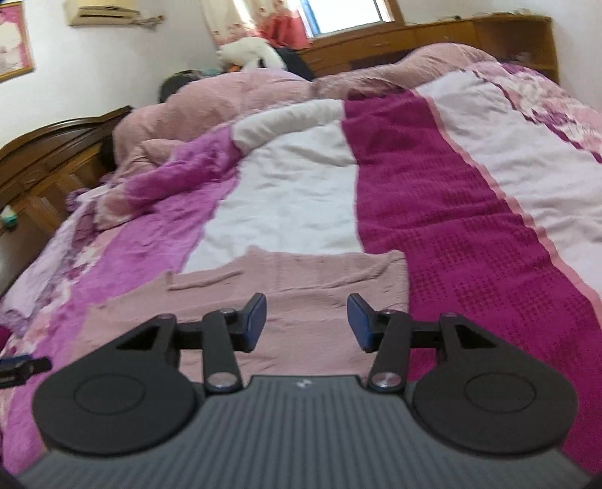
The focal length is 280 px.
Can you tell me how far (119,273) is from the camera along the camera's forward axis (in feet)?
1.560

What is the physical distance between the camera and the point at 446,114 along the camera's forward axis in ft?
1.427

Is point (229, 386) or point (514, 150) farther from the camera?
point (514, 150)

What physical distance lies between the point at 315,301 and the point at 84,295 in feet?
1.778

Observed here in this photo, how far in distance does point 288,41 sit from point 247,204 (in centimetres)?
218.4

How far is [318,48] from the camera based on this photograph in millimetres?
1927

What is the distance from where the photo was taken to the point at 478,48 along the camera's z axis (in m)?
1.429

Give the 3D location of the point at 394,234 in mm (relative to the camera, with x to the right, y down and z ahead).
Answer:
(97, 5, 293)

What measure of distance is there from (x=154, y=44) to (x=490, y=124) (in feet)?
10.246

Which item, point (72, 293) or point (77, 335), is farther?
point (72, 293)

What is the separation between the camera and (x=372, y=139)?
0.486m

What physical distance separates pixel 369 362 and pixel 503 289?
0.129 meters

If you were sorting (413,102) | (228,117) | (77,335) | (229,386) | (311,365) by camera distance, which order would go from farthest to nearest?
(228,117)
(413,102)
(77,335)
(311,365)
(229,386)

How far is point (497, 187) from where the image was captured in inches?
10.99

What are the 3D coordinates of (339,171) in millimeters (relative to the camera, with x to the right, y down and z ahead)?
(63, -108, 503)

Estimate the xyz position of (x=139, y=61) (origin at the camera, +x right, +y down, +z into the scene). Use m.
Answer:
(-1.560, -1.592, 1.931)

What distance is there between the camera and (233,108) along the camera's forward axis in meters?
1.013

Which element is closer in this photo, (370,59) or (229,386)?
(229,386)

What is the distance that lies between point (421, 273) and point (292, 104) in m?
0.561

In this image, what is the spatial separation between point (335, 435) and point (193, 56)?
3.097 metres

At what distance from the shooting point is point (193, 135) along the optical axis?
1.054m

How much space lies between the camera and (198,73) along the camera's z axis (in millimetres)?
2283

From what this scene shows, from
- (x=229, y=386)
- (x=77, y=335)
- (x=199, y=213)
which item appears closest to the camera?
(x=229, y=386)
